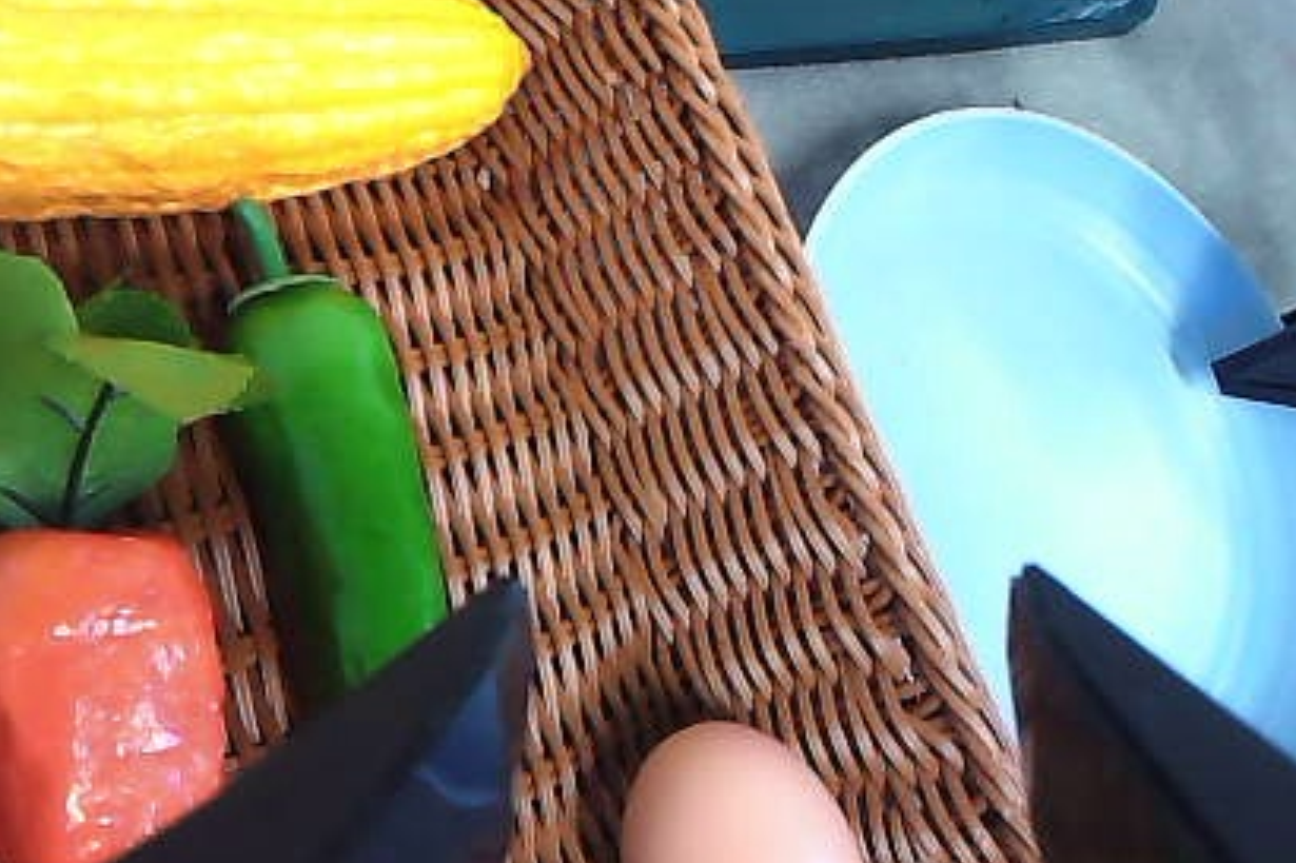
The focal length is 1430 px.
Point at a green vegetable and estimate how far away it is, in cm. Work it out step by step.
Position in the image: (324, 440)
Edge pixels: (238, 465), (409, 417)
Size in pixels = sqrt((409 - 238)^2 + (465 - 417)^2) = 178 px
True size: about 3.1 cm
Depth = focal length * true size / size in pixels = 1430 * 3.1 / 178 = 24.9 cm
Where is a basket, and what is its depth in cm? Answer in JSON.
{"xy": [655, 453], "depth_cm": 31.1}
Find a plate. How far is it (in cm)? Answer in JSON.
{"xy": [1035, 298], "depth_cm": 43.4}
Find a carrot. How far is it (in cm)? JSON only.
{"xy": [64, 646], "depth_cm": 21.3}
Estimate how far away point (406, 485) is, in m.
0.259
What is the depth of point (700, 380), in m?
0.308
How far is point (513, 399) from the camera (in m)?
0.314
